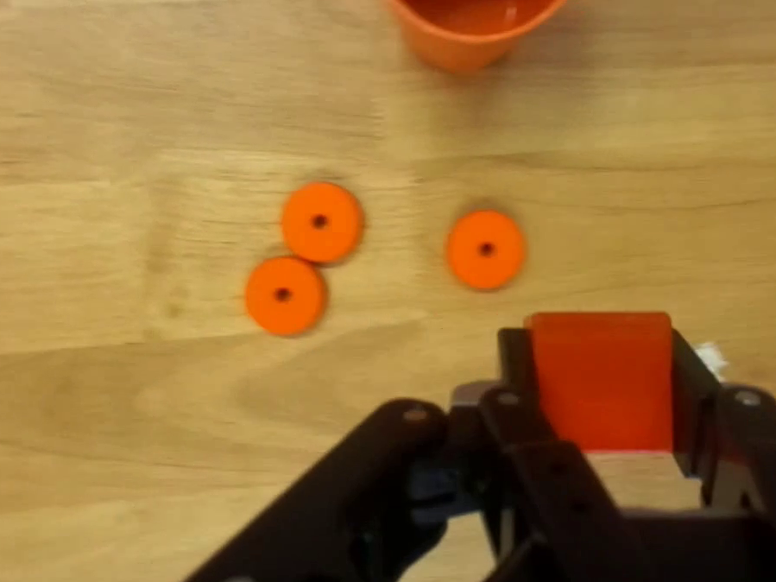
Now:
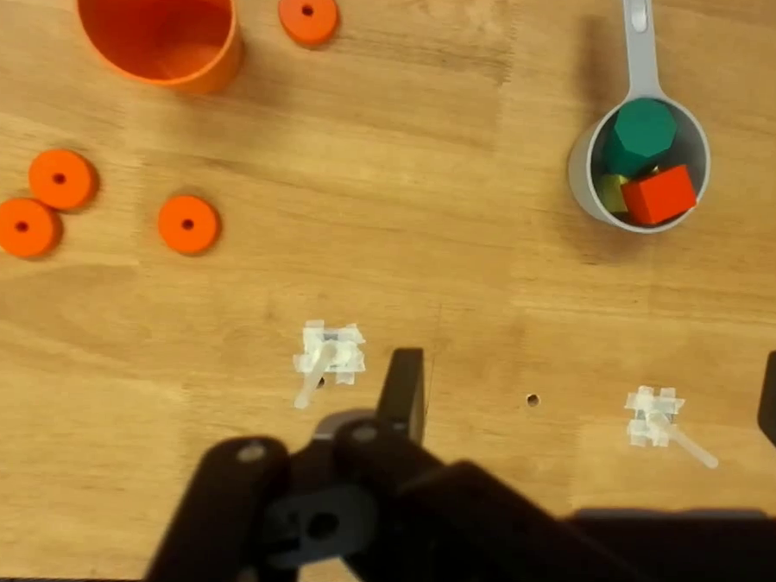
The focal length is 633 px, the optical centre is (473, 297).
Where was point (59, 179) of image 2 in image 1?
[320, 222]
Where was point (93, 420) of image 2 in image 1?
hidden
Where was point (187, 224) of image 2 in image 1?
[485, 249]
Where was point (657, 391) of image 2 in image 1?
out of view
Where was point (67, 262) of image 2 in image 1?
[339, 331]
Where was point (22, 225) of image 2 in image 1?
[282, 293]
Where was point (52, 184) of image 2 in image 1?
[311, 231]
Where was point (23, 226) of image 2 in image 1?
[284, 294]
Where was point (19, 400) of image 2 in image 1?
hidden
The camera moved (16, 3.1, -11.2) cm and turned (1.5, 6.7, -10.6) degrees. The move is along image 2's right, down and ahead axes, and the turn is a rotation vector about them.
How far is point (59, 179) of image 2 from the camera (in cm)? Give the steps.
Match in image 1: (320, 222)
Lens distortion: small
Corrected for the turn = (320, 222) rotated by (-1.5, -6.7, 10.6) degrees = (256, 202)
Parallax in x = 256 − 59 = 197 px
Pixels from centre = 256 − 473 = -217 px
Depth = (focal length × move right − pixels from centre × move ahead) ÷ parallax = (633 × 16 − (-217) × (-11.2)) ÷ 197 = (10128 − 2430.4) ÷ 197 = 7697.6 ÷ 197 = 39.1 cm
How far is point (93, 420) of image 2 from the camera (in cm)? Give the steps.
Match in image 1: hidden, so can't triangulate
Estimated depth ≈ 42.4 cm
